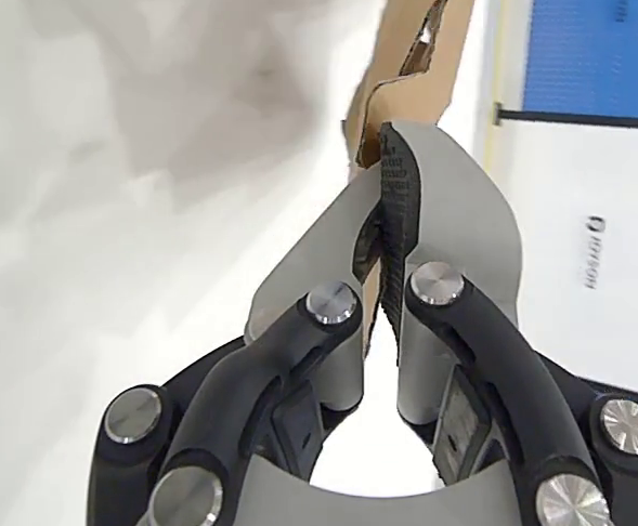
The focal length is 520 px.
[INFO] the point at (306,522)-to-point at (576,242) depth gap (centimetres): 269.2
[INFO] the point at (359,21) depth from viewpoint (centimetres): 28.7
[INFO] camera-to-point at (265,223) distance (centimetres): 26.2
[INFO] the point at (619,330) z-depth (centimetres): 269.6
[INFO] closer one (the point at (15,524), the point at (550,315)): point at (15,524)
